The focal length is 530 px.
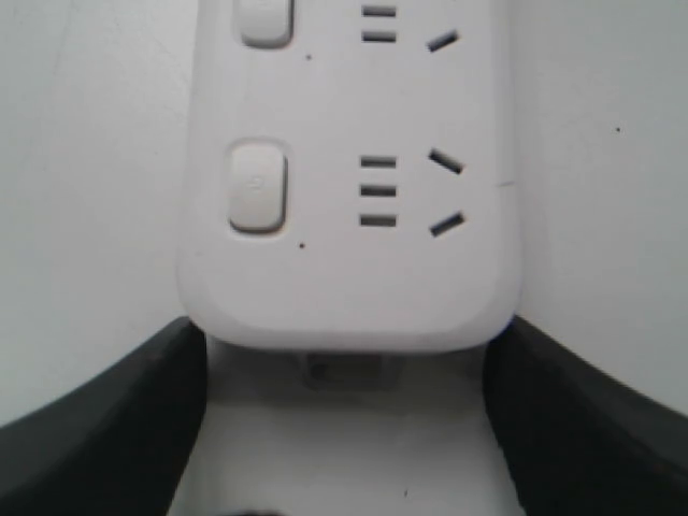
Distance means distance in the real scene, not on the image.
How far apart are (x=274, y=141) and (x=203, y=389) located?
0.058m

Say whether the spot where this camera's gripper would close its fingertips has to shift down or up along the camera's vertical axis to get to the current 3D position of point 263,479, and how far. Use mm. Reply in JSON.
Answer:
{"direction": "down", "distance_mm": 25}

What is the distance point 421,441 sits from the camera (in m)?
0.126

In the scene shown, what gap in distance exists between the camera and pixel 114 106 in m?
0.142

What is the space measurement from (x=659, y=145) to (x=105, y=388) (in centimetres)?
14.8

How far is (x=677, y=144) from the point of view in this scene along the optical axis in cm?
14.8

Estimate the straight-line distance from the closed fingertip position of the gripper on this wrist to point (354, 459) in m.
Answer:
0.022

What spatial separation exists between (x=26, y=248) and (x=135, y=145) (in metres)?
0.037

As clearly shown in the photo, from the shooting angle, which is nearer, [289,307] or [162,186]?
[289,307]

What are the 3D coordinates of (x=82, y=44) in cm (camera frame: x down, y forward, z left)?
(-5.2, 14.6, 7.1)

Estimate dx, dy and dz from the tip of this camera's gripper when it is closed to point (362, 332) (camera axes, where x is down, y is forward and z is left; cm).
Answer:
(-1.5, -3.1, -0.2)

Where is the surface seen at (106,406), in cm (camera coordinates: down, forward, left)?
(2.5, 7.8, 3.4)

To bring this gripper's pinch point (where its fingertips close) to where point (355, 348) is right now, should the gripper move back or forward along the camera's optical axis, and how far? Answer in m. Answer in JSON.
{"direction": "back", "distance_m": 0.030}

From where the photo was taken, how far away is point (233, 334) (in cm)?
8.9

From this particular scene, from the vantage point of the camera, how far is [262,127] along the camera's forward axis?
3.82 inches

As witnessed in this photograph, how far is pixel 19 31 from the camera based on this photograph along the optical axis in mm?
146

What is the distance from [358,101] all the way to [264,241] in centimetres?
3.2

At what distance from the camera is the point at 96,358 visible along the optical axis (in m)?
0.127

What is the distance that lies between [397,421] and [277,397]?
0.029m

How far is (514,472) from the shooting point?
4.16 inches

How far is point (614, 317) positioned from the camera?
0.136 metres

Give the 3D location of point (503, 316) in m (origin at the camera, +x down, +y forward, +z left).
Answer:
(0.014, 0.092, -0.028)

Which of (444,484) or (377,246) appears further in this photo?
(444,484)

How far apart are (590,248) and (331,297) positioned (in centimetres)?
8.4

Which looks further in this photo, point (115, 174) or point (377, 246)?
point (115, 174)
